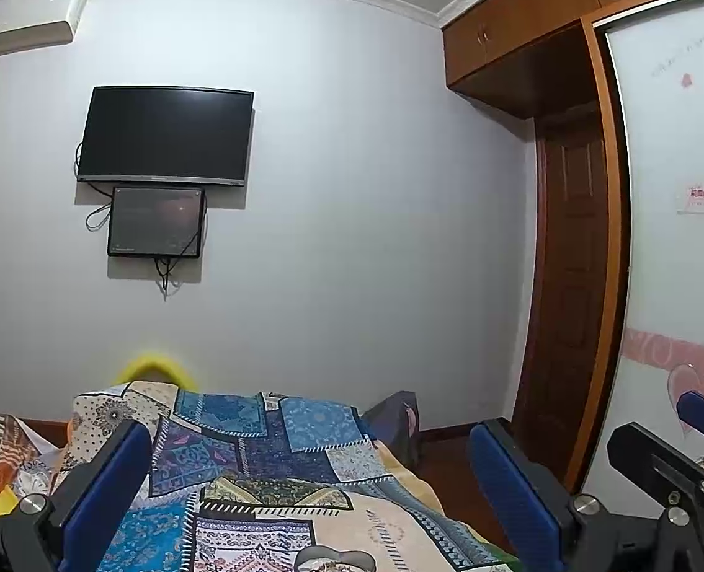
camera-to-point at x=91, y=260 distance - 1.3 m
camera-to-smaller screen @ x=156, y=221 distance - 1.4 m
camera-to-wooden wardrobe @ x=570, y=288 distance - 1.9 m
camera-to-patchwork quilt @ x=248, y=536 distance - 0.4 m
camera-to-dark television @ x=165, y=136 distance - 1.4 m
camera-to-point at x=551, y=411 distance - 1.9 m
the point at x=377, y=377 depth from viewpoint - 1.9 m
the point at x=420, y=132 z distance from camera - 1.9 m
